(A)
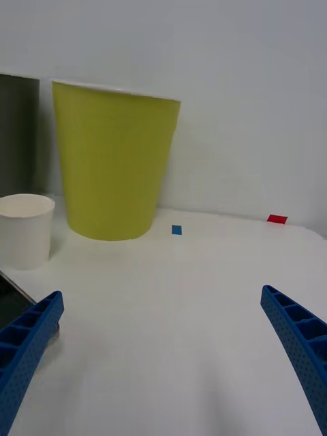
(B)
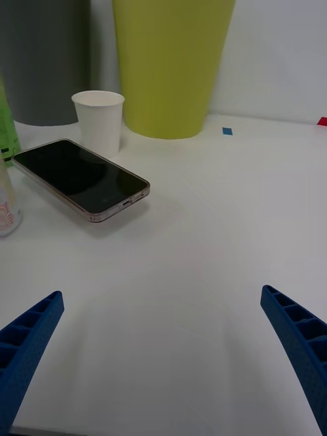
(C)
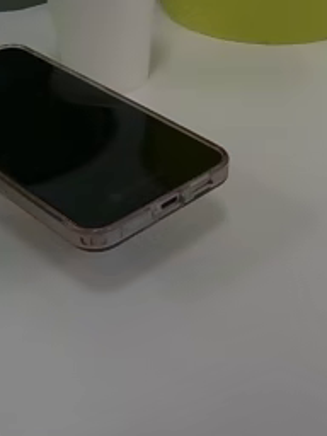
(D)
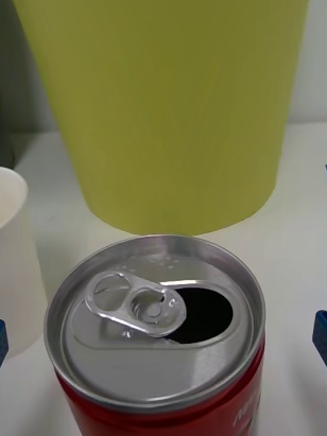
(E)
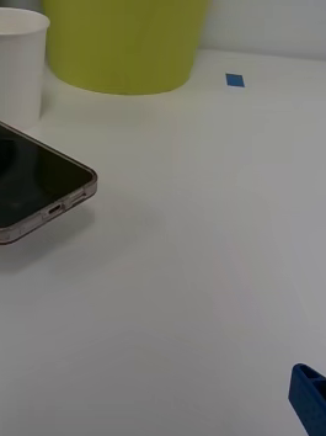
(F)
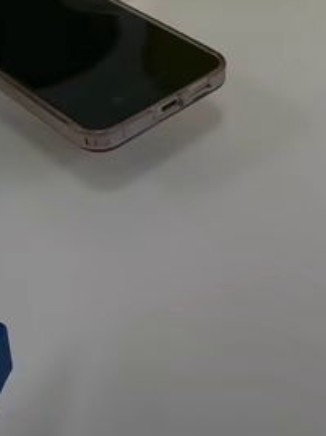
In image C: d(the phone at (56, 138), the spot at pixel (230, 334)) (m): 0.115
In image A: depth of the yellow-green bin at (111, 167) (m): 0.383
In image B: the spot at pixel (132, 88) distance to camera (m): 0.443
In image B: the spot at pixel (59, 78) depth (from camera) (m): 0.452
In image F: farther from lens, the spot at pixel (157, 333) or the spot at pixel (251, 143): spot at pixel (251, 143)
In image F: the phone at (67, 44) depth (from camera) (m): 0.289
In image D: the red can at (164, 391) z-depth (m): 0.083
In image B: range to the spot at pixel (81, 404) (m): 0.158
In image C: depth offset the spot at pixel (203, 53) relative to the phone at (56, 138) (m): 0.170
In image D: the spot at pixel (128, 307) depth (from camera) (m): 0.101
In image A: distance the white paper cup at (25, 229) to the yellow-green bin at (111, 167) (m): 0.143
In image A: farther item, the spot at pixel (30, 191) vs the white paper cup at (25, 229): spot at pixel (30, 191)
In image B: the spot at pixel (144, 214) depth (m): 0.306
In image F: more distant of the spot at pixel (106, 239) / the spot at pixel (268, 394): spot at pixel (106, 239)
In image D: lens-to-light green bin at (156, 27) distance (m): 0.195
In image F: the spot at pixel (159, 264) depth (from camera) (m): 0.247
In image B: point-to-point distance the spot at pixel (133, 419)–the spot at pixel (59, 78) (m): 0.491
